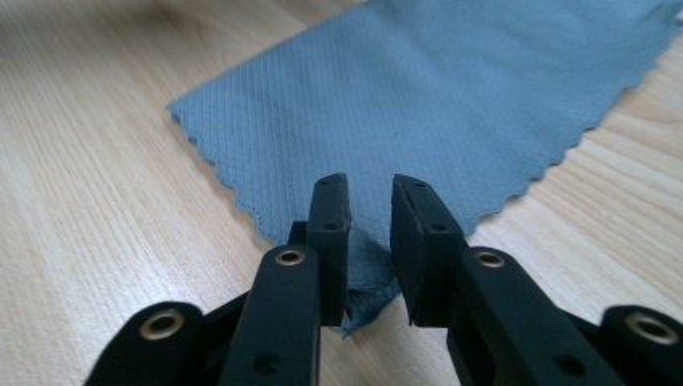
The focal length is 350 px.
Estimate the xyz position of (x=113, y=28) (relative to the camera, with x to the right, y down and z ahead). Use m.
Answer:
(-0.125, -0.091, 0.191)

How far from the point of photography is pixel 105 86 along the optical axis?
6.57 inches

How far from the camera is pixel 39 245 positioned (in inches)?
4.88

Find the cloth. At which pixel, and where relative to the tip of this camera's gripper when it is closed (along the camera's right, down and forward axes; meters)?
(435, 89), offset (0.035, -0.055, 0.051)

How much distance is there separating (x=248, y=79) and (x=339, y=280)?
0.12 metres

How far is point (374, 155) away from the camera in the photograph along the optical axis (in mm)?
144

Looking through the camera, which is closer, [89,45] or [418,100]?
[418,100]

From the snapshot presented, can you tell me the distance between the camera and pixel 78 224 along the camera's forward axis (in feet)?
0.42

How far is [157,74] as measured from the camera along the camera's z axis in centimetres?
17.1

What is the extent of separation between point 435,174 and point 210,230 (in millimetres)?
88

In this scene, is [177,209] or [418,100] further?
[418,100]

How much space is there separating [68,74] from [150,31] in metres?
0.05

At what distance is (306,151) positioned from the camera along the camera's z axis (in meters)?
0.14

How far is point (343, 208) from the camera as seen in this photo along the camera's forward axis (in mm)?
85

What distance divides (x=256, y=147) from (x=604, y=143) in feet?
0.48

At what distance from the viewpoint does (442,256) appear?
0.07m

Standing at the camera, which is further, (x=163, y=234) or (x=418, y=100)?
(x=418, y=100)

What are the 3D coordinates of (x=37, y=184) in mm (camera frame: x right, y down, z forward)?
(-120, -3, 138)
